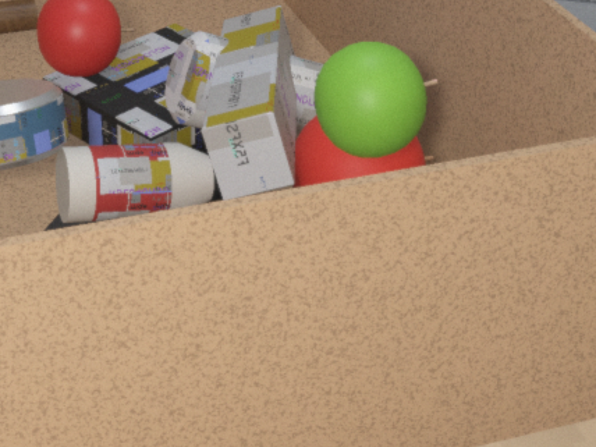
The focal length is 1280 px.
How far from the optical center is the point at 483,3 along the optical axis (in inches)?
29.45

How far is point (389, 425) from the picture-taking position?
618 mm

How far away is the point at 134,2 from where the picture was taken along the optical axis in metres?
1.06

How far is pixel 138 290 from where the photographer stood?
518 mm

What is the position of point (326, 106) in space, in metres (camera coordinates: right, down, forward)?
(0.015, -0.061, 0.669)

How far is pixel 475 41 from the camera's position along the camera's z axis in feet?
2.51

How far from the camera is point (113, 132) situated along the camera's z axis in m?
0.84

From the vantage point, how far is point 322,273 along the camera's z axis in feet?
1.80

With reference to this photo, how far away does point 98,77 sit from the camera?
87.4 centimetres

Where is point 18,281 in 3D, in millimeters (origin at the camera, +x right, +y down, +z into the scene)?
(-109, 23, 495)

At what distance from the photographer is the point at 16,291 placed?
19.55 inches

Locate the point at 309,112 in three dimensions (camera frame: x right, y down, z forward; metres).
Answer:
(0.008, -0.071, 0.820)
